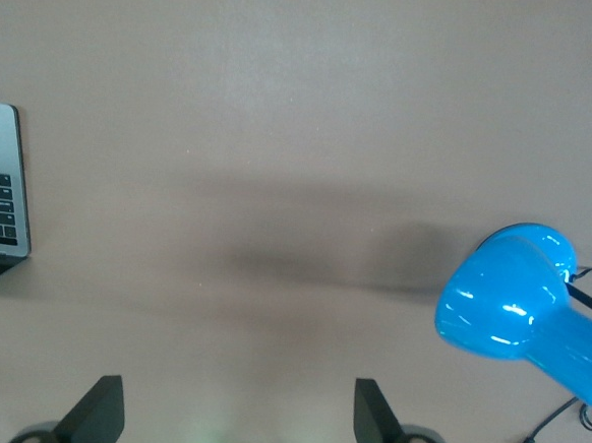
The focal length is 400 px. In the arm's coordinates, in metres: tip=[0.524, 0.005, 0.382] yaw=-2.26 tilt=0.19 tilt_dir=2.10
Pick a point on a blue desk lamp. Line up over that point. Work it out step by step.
Blue desk lamp: at (505, 308)
Going straight down, the gripper lands at: (276, 206)
Gap right in the image ≈ 0.188 m
Gap up in the image ≈ -0.033 m
Image right, in the arm's axes = (cos(yaw), sin(yaw)) = (cos(-2.26), sin(-2.26)) = (-0.636, -0.772)
Image up, in the arm's axes = (-sin(yaw), cos(yaw)) = (0.772, -0.636)
Move = gap right × image right + gap up × image up = 0.188 × (-0.636, -0.772) + (-0.033) × (0.772, -0.636) = (-0.145, -0.124) m
New position = tip + move = (0.524, 0.005) + (-0.145, -0.124) = (0.379, -0.119) m
Distance to move = √((-0.145)² + (-0.124)²) = 0.191 m
Lined up already (within 0.02 m)? 0.191 ≥ 0.02, so no
